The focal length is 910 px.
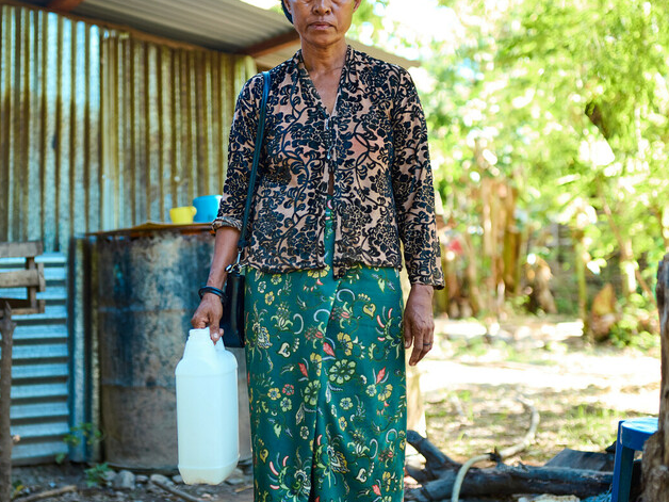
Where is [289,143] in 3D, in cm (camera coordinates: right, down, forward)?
(-14, -33, 275)

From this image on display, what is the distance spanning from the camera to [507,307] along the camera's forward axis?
592 inches

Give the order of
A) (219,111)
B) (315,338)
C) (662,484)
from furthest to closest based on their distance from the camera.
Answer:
(219,111) → (315,338) → (662,484)

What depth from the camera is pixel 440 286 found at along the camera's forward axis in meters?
2.79

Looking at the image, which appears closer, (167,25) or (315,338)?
(315,338)

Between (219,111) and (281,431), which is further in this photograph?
(219,111)

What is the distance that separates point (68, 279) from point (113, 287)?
46cm

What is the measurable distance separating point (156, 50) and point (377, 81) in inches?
158

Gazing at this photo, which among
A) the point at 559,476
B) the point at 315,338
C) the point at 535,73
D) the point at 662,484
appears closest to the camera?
the point at 662,484

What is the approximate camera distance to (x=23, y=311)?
15.3 ft

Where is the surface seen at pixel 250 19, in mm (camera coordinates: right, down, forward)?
(-569, -1566, 6103)

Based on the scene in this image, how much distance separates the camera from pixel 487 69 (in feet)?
37.2

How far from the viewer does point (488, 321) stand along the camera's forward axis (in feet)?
41.3

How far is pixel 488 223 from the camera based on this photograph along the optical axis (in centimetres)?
1418

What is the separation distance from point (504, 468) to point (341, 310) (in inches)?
86.7

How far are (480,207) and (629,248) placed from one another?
13.0 feet

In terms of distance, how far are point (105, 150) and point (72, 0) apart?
3.44 feet

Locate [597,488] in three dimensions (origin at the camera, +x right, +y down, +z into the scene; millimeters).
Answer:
(1143, 1046, 4174)

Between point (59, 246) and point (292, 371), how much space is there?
12.2 ft

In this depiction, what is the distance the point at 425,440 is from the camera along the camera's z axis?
486cm

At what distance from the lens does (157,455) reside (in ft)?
18.0

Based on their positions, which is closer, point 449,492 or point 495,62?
point 449,492

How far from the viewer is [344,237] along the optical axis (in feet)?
8.79
